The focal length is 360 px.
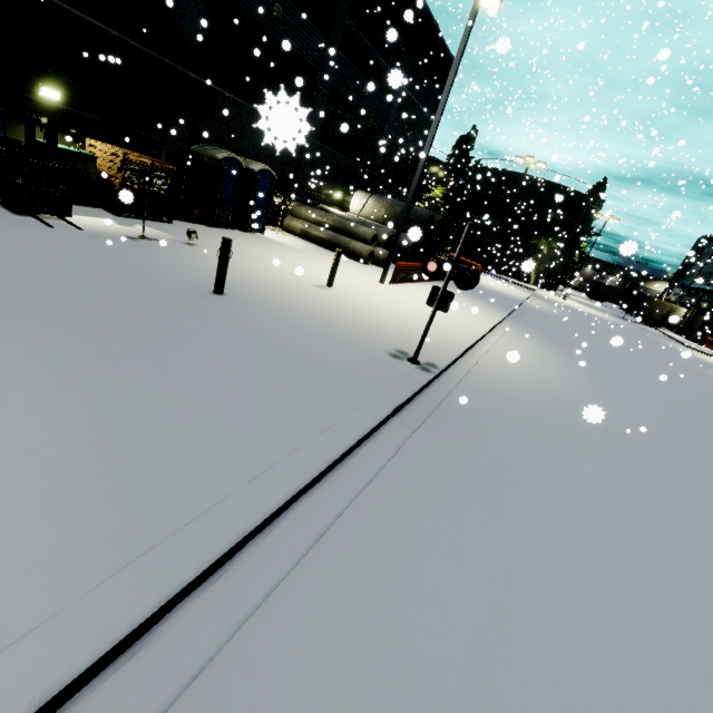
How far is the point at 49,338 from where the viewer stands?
14.1ft

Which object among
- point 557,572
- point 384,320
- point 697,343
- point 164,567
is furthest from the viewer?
point 697,343

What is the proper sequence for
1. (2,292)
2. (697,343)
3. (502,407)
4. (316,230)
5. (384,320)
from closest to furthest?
(2,292) → (502,407) → (384,320) → (316,230) → (697,343)

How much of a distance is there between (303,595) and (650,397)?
14.3m

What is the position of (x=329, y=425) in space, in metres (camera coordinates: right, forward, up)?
(-0.34, 4.49, -0.86)

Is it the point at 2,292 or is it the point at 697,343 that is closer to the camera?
the point at 2,292

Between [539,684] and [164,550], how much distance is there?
2.99 meters

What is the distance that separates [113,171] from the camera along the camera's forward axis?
37.0ft

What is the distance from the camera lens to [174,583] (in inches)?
91.1

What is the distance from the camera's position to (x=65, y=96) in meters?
10.9

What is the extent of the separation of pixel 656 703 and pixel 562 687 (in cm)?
88

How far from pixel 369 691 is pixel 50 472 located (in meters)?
2.82

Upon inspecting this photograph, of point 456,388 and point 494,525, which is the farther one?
point 456,388

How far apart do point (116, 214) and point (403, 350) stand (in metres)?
10.6

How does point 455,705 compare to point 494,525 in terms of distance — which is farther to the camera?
point 494,525

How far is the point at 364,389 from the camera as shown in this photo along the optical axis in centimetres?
565

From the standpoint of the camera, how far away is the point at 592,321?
30.9 m

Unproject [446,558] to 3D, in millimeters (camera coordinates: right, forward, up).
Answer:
(887, 3527, -2001)

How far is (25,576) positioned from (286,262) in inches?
480

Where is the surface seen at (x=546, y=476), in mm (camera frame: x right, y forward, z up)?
(2943, 5523, -1856)

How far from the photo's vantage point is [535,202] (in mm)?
44656

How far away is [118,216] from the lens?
456 inches

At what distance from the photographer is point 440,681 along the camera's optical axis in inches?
100
